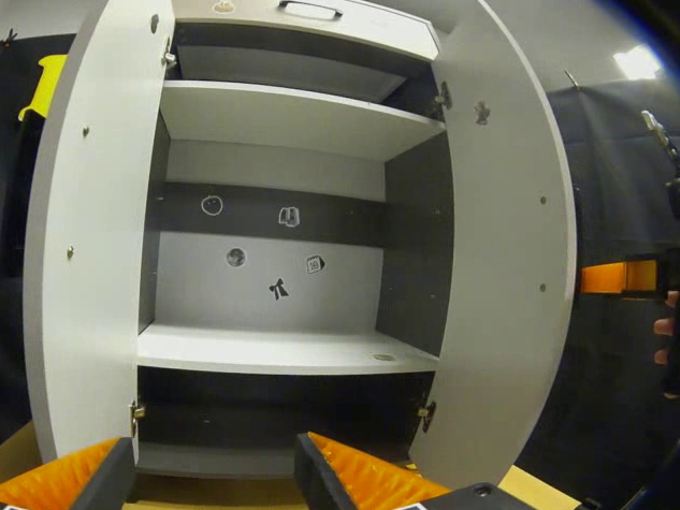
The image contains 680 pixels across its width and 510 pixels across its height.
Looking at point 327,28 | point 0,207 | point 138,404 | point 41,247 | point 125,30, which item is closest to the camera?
point 41,247

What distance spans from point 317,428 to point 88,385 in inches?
18.83

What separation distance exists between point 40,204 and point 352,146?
64.5 cm

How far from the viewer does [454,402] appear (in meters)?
0.44

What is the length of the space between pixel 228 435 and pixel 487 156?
645 millimetres

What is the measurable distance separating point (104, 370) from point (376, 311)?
0.61m

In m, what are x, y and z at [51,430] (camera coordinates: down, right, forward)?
(0.126, -0.167, 0.128)

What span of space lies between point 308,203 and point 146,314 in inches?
16.44

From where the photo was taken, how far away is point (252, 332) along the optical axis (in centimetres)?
61.9

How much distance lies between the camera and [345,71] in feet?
2.10

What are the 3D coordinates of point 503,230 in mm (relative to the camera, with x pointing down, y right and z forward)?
(-40, 225, 426)

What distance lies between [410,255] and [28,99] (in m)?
1.12

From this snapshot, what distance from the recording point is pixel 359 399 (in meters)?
0.73

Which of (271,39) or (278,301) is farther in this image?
(278,301)

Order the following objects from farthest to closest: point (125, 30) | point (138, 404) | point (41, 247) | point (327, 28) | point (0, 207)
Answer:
point (0, 207), point (327, 28), point (138, 404), point (125, 30), point (41, 247)

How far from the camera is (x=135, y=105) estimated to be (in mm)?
283

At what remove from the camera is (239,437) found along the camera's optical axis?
485 mm

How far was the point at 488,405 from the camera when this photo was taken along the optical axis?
0.38 meters

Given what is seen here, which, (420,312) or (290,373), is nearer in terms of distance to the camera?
(290,373)

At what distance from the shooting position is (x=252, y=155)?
0.69 m

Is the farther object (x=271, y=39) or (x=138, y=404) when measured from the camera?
(x=271, y=39)

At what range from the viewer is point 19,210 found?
1.928 feet

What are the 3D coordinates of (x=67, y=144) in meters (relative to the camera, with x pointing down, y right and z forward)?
(-0.083, -0.155, 0.149)
